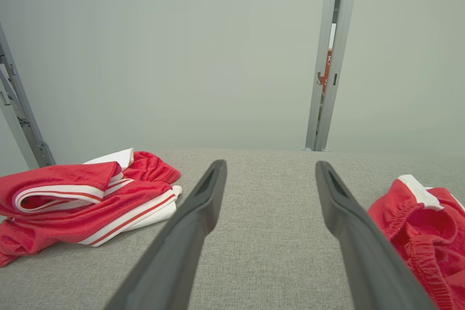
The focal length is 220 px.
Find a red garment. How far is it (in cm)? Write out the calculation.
Location: (75, 203)
Opposite edges: (72, 165), (89, 244)
Span in the image = sqrt((89 - 72)^2 + (244 - 165)^2) = 81 px
True span ≈ 9.4 cm
Distance = focal length * true span / span in the image = 220 * 9.4 / 81 = 25.5 cm
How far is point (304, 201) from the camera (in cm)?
31.5
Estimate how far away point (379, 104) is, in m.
0.722
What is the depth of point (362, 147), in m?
0.788
